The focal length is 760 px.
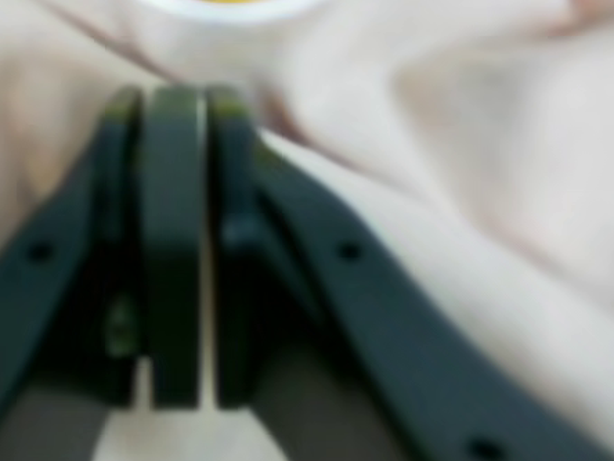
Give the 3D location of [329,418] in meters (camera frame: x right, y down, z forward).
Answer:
(0.002, 0.019, 0.081)

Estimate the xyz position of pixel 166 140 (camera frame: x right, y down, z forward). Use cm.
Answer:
(-1.8, -1.2, 9.6)

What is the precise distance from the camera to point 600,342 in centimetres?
14.9

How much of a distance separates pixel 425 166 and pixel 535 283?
0.097 ft

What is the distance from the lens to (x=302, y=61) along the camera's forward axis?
13.3 cm

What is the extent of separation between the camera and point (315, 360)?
82mm

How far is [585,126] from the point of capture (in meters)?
0.140

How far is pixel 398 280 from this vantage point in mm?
83

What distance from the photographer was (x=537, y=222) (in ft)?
0.467

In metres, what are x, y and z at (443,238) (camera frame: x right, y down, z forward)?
(0.024, 0.001, 0.142)

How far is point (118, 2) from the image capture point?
12.9 cm

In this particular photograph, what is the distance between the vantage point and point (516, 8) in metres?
0.141

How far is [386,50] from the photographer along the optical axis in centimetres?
13.6
